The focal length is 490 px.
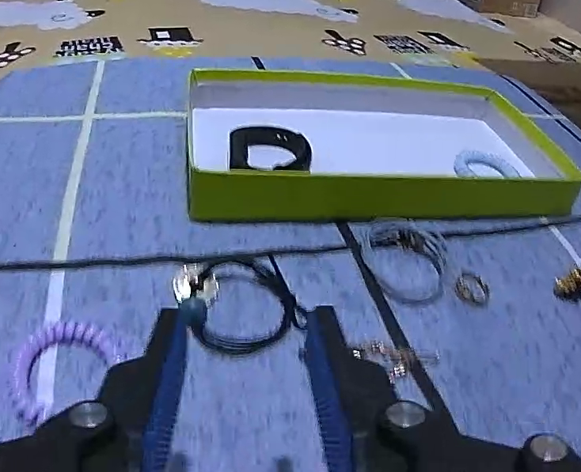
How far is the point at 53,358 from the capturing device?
18.5 cm

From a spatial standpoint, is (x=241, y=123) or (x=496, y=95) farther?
(x=496, y=95)

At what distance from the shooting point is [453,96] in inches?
16.38

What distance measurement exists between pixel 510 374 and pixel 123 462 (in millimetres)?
197

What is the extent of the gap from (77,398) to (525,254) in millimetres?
262

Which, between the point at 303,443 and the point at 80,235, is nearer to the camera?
the point at 303,443

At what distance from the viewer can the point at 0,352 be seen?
179 millimetres

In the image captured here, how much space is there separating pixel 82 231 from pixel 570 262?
0.990ft

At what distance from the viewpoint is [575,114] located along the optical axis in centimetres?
75.0

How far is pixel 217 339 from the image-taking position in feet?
0.682

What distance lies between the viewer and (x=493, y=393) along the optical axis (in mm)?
202

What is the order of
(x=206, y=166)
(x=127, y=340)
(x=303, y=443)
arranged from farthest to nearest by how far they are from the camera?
(x=206, y=166) > (x=127, y=340) > (x=303, y=443)

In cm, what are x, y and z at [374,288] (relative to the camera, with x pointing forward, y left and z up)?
(24.8, -4.3, -2.7)

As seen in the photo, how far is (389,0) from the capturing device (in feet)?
3.840

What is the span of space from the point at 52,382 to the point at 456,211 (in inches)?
9.74

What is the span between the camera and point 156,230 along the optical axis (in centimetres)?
26.0

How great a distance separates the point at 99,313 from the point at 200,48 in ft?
1.903

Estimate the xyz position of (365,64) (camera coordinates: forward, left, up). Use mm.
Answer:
(505, -84, 185)

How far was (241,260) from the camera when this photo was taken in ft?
0.816

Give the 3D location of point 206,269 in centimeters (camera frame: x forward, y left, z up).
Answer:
(23.9, 4.1, -1.7)

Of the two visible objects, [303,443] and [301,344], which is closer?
[303,443]

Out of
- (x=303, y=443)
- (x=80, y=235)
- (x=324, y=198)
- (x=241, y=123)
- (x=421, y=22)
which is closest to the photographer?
(x=303, y=443)

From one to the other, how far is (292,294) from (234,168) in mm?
96
